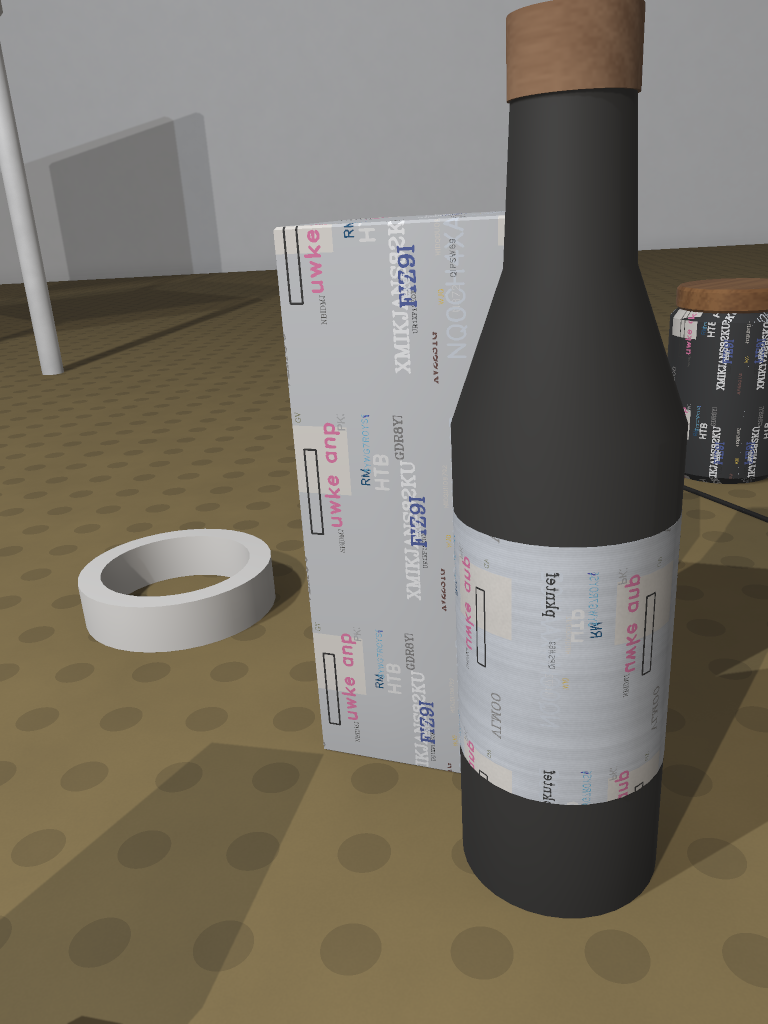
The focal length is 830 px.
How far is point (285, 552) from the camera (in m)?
0.498
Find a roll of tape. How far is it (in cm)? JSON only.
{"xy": [183, 611], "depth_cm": 38.8}
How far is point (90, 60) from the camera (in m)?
2.627
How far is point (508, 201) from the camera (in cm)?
19.5
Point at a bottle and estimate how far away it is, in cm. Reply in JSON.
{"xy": [567, 491], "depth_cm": 19.1}
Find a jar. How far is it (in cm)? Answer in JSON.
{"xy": [723, 377], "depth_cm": 53.9}
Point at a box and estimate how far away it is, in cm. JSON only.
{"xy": [383, 463], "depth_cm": 26.4}
